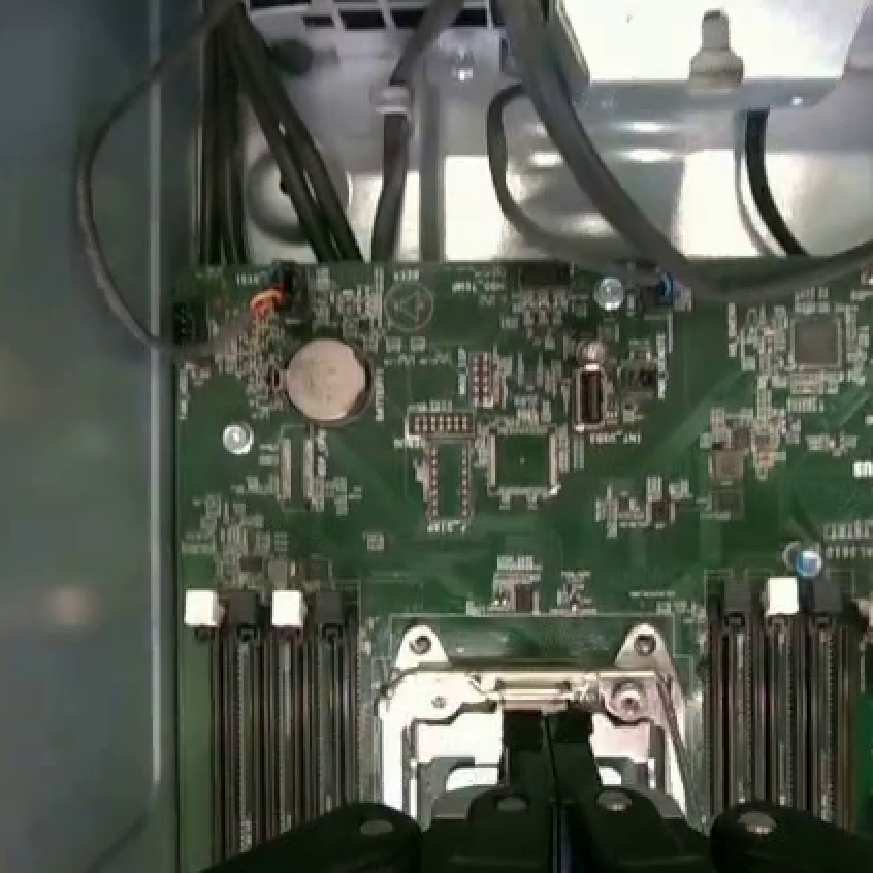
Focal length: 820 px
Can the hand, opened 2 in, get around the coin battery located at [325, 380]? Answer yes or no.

yes

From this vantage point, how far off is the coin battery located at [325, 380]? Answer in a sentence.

The range from the camera to the coin battery located at [325, 380] is 20.2 cm.

